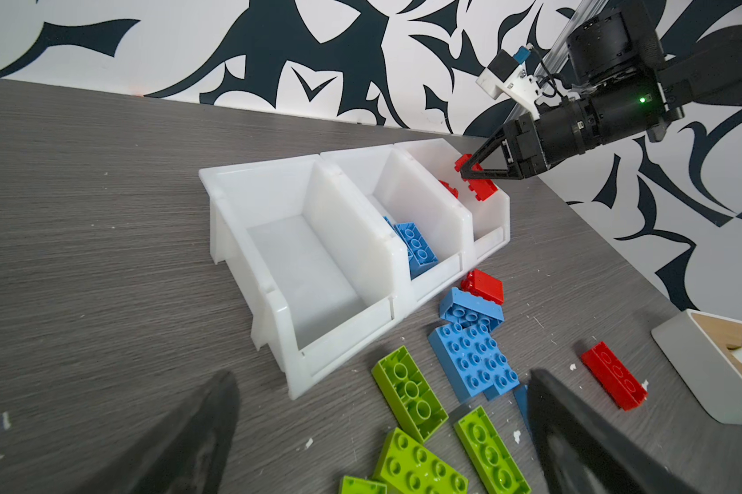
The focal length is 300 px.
Seen from the camera, would moving rightward make the gripper's sideways miss of the studded blue lego near <423, 259> worse?
A) yes
B) no
B) no
Which way would a fan aimed from the red block near <624, 389> at the studded blue lego near <423, 259> push the air, left or right as seen by the camera?
A) right
B) left
B) left
